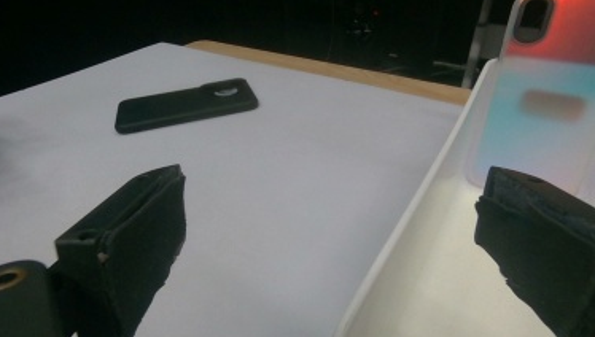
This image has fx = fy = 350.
### The phone case at (557, 86) or the surface at (53, 174): which one is nearer the camera? Tell me briefly.
The phone case at (557, 86).

### The black phone at (185, 104) or the white bin at (403, 237): which one is nearer the camera? Tell me briefly.
The white bin.

### The surface at (436, 48) or the surface at (565, 30): which one is nearer the camera? Tell me briefly.
The surface at (565, 30).

### The surface at (131, 221) or the surface at (352, 5): which one is nearer the camera? Tell me briefly.
The surface at (131, 221).

